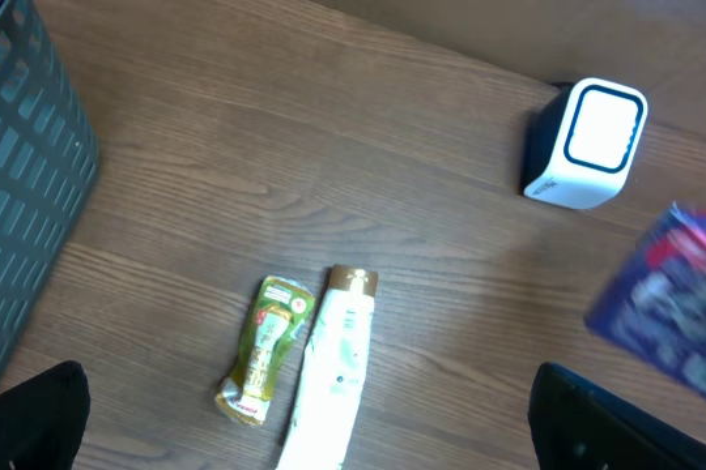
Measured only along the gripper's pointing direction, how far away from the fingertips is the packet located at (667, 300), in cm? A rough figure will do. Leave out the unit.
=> 19
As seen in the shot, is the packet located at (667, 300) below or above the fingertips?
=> above
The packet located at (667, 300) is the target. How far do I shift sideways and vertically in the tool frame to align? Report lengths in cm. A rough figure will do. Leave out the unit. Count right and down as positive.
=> 27, 11
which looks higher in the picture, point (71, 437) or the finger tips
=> the finger tips
